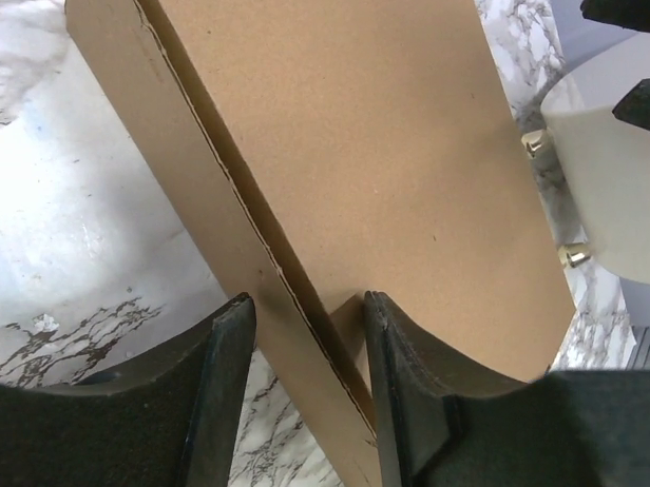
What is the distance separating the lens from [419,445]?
6.7cm

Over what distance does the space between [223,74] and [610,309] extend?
0.580 metres

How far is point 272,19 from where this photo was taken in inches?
5.27

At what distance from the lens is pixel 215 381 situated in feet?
0.315

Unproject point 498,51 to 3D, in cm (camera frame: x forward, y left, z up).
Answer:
(38.3, -16.1, 17.9)

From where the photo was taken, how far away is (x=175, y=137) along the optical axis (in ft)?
0.446

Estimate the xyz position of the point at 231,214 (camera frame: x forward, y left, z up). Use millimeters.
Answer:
(137, 31, 9)

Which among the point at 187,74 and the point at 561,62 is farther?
the point at 561,62

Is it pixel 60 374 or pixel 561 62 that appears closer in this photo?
pixel 60 374

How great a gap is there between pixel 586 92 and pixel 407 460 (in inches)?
15.51

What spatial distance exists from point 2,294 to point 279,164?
97 millimetres

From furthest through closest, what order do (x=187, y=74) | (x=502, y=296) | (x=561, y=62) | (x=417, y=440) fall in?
(x=561, y=62), (x=502, y=296), (x=187, y=74), (x=417, y=440)

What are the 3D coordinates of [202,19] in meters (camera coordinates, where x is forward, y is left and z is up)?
(0.117, 0.035, 0.063)

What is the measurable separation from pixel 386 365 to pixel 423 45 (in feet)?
0.496

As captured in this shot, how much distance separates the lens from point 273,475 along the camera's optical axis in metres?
0.186

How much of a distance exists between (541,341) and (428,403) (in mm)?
212

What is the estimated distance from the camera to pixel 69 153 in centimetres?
14.8

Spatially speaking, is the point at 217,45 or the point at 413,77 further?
the point at 413,77

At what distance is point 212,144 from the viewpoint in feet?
0.409

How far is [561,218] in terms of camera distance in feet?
1.441

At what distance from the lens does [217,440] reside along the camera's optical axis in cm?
9.8

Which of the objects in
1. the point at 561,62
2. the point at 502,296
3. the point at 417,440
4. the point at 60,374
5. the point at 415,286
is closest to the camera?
the point at 417,440

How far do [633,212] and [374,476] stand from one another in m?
0.308
